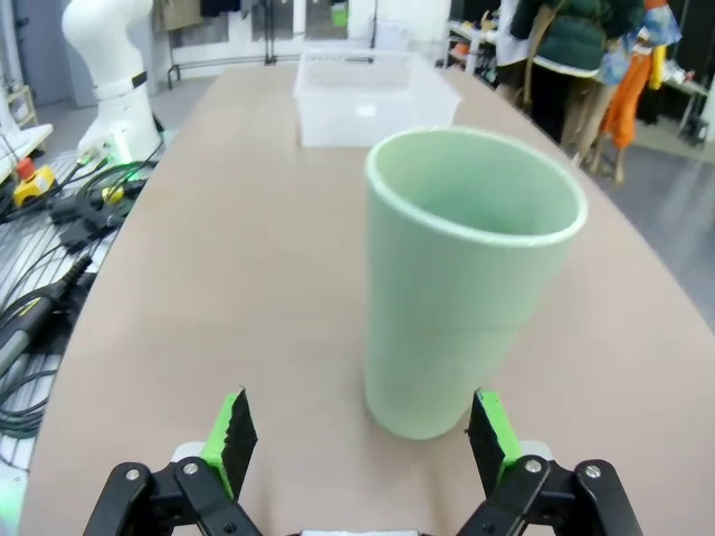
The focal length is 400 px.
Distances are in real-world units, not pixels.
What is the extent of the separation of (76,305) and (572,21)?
198.0 cm

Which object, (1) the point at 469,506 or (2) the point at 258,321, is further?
(2) the point at 258,321

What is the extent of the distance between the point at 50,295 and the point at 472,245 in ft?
1.719

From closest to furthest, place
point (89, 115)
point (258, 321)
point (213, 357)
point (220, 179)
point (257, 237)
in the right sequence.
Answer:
1. point (213, 357)
2. point (258, 321)
3. point (257, 237)
4. point (220, 179)
5. point (89, 115)

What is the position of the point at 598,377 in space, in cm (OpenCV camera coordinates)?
(18.5, 7.4, 26.9)

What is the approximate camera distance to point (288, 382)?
0.259 m

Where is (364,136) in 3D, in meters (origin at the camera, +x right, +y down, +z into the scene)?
(0.008, -0.190, 0.509)

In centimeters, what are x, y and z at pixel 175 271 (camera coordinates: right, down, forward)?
(-15.9, -0.8, 32.9)

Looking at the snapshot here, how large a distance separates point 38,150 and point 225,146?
3.224 meters

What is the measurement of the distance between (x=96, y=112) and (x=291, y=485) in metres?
4.093

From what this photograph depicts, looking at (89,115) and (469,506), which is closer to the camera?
(469,506)

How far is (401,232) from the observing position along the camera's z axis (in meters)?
0.131

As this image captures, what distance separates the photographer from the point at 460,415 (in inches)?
8.98

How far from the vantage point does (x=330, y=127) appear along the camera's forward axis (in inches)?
19.33

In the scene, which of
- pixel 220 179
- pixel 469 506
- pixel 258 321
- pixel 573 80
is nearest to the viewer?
pixel 469 506

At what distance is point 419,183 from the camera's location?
0.604ft

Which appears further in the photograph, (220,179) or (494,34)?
(494,34)

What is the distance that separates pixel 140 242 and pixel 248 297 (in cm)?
14.3

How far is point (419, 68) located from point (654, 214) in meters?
2.421

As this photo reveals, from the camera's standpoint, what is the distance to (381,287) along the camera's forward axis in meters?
0.160

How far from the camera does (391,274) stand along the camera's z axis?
0.148 m

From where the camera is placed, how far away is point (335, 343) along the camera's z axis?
285 mm

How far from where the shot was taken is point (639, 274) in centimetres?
36.2
